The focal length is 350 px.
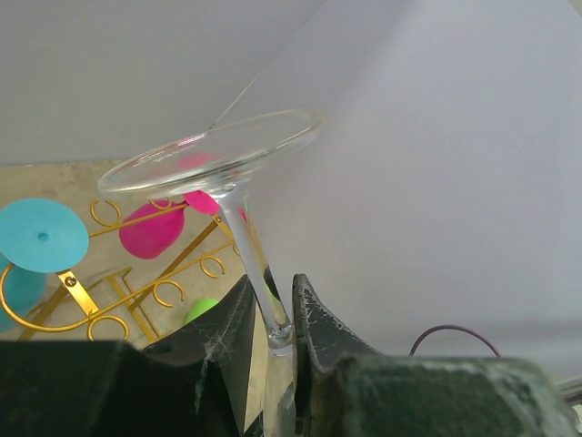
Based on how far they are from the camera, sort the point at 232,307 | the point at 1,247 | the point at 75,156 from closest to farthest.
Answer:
1. the point at 232,307
2. the point at 1,247
3. the point at 75,156

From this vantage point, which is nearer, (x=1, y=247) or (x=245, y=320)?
(x=245, y=320)

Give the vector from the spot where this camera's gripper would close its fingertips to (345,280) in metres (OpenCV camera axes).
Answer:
(0.140, 0.133, 0.799)

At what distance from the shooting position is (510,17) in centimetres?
67.7

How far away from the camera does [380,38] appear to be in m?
0.794

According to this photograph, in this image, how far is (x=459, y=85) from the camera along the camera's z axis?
0.737m

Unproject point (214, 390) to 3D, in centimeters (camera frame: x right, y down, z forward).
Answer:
(-1.6, 3.2, 6.7)

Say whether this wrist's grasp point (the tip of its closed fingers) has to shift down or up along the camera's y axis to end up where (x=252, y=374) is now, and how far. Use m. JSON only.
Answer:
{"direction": "down", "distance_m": 0.336}

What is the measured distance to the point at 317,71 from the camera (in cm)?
87.8

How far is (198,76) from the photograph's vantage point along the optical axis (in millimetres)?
817

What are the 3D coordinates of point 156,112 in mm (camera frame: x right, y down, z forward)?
(-331, -260, 838)

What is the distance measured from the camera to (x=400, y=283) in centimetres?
87.7

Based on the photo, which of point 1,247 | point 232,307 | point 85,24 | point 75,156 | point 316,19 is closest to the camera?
point 232,307

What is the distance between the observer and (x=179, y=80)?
789 millimetres

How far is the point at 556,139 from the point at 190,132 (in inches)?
34.75

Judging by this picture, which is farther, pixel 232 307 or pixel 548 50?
pixel 548 50

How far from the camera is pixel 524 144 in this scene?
70.2 cm

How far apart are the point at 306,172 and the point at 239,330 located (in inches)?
34.00

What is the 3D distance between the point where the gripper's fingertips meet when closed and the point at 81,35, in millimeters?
608

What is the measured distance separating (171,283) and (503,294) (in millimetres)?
740

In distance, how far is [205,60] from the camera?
0.783 metres

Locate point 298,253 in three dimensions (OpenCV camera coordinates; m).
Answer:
(0.009, 0.090, 0.998)

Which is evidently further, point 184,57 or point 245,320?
point 184,57

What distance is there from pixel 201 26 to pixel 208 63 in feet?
0.369

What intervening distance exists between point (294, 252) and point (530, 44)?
0.707m

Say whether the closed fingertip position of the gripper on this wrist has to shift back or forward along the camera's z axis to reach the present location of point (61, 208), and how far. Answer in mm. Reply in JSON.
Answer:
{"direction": "forward", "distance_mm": 194}

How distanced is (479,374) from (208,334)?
0.063 meters
